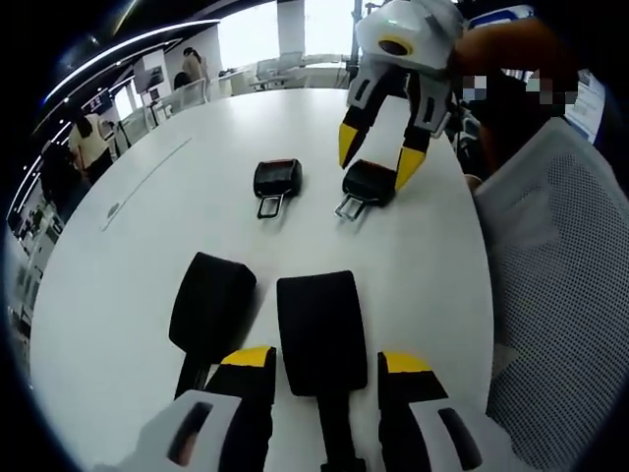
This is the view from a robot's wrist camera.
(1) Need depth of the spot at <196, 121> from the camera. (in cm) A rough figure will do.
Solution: Around 45 cm
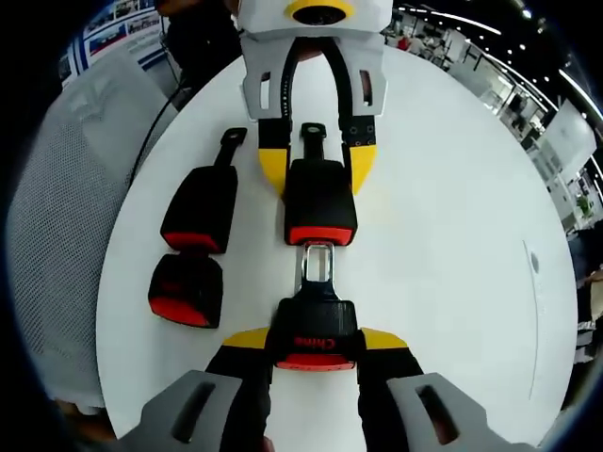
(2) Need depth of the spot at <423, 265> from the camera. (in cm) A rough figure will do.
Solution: Around 16 cm
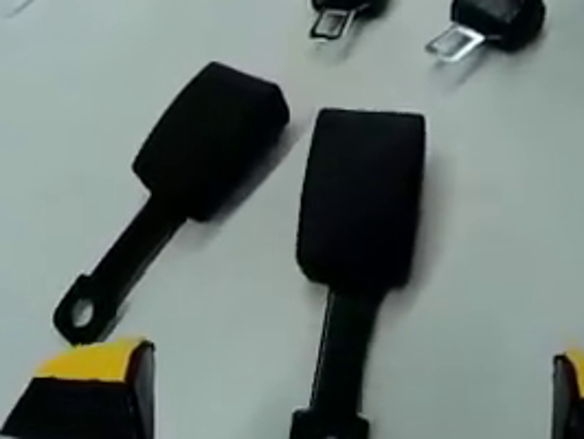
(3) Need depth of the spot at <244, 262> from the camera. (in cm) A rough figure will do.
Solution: Around 22 cm
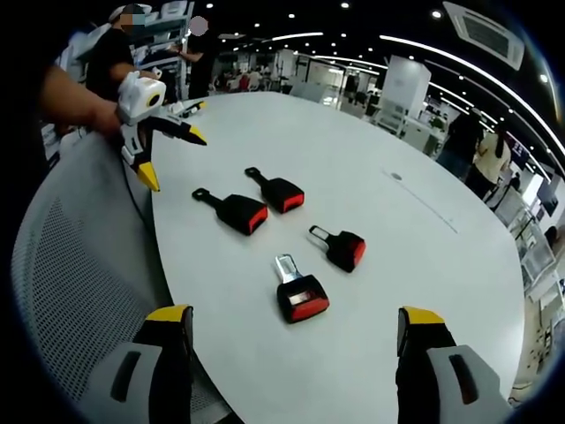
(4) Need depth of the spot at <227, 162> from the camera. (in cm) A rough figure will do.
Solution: Around 43 cm
